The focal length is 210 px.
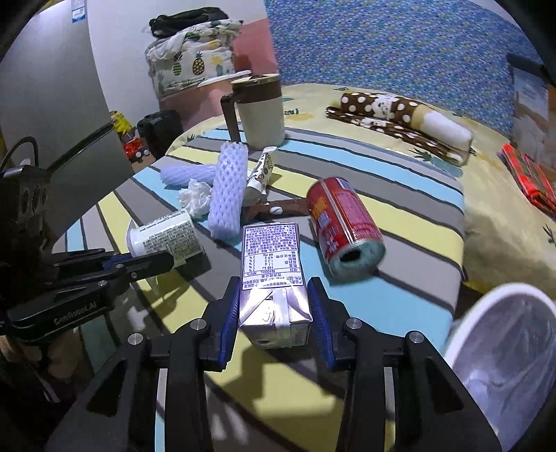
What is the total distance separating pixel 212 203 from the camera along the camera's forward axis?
0.682 ft

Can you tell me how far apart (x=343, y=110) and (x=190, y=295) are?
0.720 m

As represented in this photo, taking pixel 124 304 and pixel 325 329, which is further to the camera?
pixel 124 304

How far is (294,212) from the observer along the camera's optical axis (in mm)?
236

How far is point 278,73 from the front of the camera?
4.137 ft

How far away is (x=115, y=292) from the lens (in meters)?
0.106

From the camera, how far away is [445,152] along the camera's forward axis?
1.386 feet

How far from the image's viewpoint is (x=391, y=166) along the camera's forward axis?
287 mm

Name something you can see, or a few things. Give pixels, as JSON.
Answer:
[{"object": "clear liner", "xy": [500, 348]}]

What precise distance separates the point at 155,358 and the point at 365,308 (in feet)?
0.488

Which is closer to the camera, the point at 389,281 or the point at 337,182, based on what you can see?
the point at 389,281

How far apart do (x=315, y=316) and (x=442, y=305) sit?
0.136 m

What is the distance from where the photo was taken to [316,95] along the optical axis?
3.180 ft

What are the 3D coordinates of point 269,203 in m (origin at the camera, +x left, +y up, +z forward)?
(0.003, 0.030, 0.238)

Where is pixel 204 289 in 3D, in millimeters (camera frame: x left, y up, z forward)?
(62, -54, 186)

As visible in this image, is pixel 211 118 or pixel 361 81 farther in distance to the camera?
pixel 361 81

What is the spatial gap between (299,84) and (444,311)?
149.8 cm

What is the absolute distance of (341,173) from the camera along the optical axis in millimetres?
288
